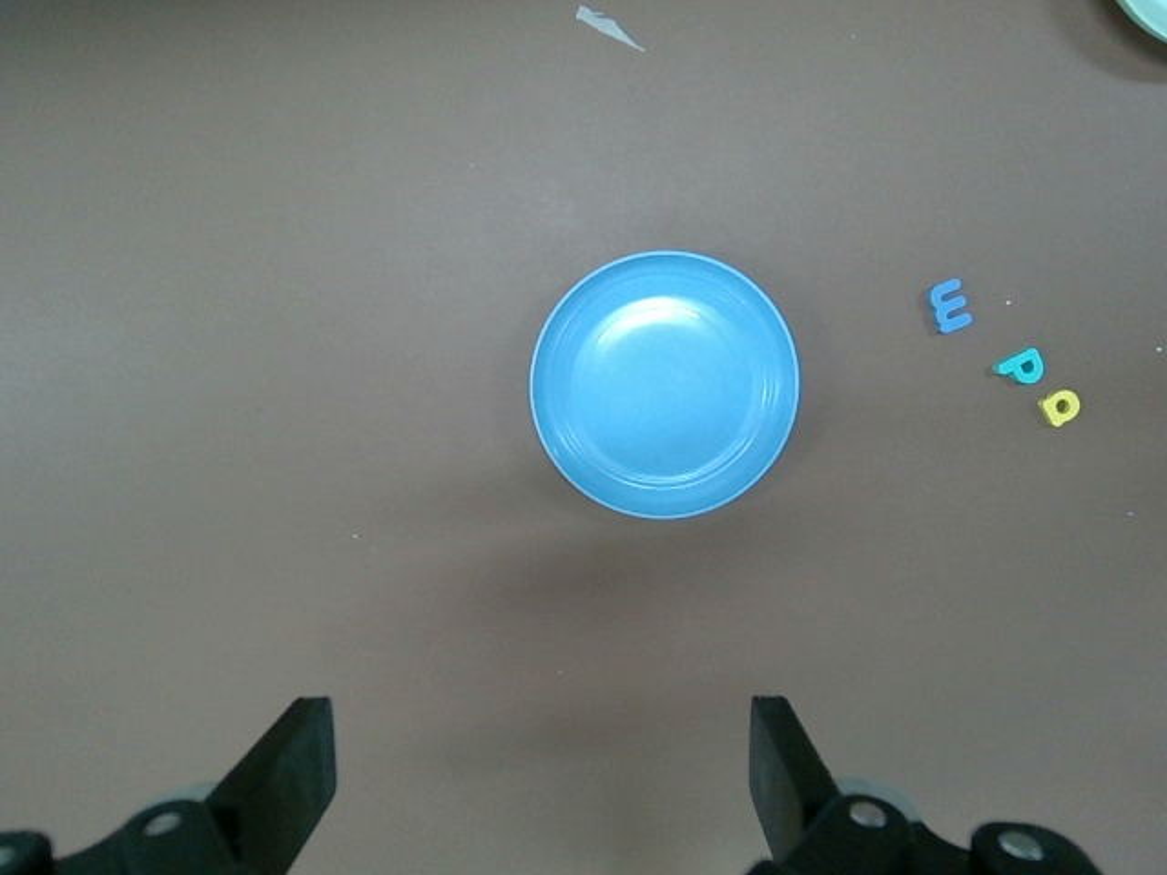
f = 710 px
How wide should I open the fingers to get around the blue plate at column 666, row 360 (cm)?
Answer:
19.5cm
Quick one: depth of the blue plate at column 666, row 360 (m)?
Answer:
0.534m
